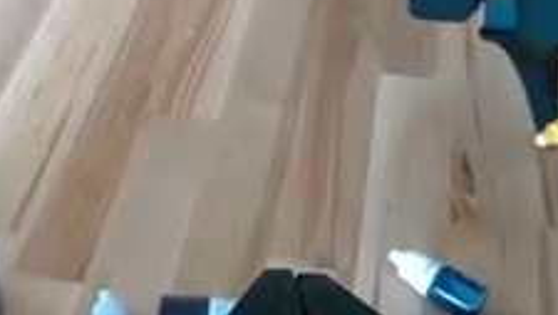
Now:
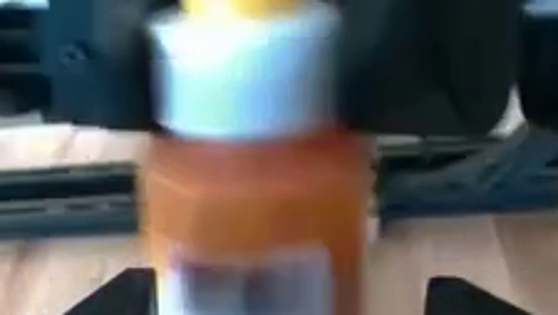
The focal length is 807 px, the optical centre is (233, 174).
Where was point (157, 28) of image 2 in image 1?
out of view
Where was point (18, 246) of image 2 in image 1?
out of view
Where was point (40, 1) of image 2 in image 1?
out of view
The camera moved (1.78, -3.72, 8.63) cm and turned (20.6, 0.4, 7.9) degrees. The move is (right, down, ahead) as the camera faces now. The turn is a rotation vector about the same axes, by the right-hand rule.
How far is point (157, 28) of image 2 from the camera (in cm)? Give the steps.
Same point in image 1: out of view, so can't triangulate
Depth: about 11.0 cm
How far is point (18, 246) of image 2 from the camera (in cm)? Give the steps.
Same point in image 1: out of view, so can't triangulate
Depth: about 60.0 cm
